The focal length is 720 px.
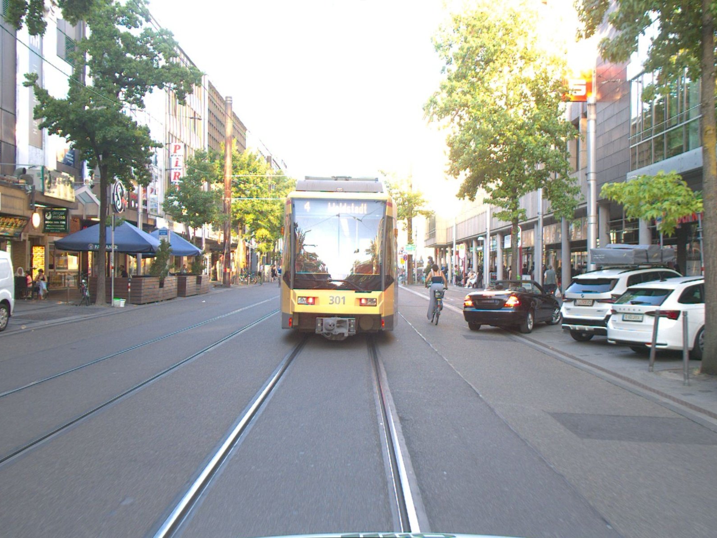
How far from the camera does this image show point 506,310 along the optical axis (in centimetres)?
1870

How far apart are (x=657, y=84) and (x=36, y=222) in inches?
1042

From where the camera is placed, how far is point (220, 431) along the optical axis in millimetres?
6811

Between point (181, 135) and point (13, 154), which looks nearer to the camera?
point (13, 154)

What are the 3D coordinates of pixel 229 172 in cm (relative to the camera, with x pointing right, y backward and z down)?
(-899, -5024, -639)

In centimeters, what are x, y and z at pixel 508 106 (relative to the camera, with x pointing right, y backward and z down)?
(531, -2557, -549)

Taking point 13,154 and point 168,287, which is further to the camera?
point 168,287

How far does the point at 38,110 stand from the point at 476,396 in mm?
27977

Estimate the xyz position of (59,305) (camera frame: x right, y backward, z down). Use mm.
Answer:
(-10563, -25599, 1241)

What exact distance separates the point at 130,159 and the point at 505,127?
46.5 feet

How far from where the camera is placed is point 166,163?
169ft

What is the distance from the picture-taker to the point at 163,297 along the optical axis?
103 ft

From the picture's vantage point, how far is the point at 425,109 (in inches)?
1103

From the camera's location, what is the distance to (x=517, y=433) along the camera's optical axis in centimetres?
703

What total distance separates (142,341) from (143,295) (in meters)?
13.9

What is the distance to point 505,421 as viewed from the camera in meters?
7.48

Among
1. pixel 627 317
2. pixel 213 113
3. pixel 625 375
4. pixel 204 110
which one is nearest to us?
pixel 625 375

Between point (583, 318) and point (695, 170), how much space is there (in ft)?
22.3

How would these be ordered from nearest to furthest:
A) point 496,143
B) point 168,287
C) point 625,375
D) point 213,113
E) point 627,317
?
point 625,375
point 627,317
point 496,143
point 168,287
point 213,113

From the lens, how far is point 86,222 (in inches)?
1431

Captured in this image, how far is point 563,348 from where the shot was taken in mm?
15564

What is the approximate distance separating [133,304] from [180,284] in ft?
26.9

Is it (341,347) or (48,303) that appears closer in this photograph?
(341,347)
